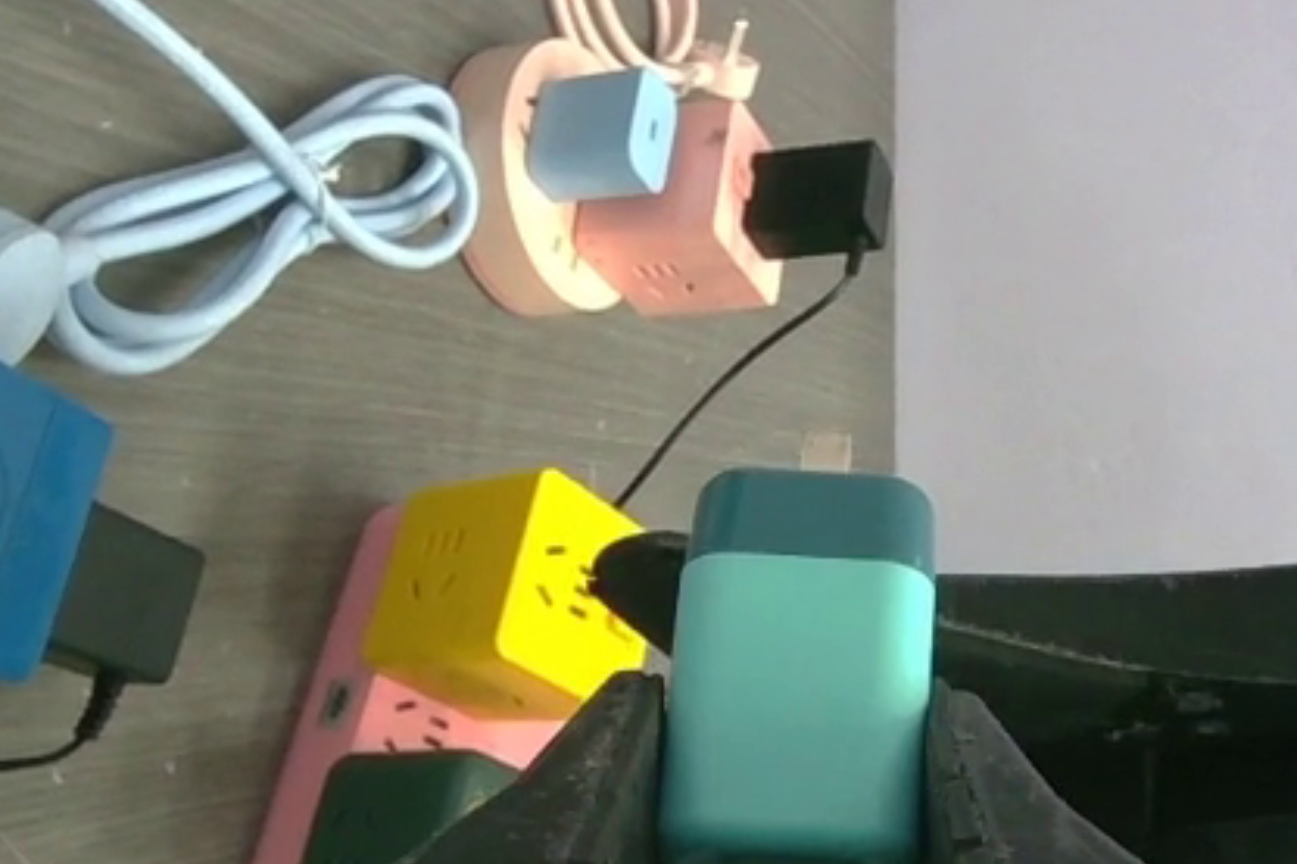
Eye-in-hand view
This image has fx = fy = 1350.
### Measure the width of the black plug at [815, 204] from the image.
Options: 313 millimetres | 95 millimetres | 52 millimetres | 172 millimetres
52 millimetres

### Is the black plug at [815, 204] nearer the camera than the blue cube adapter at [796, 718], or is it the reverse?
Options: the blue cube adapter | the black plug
the blue cube adapter

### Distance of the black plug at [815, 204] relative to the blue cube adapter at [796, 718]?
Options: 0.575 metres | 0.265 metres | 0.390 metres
0.390 metres

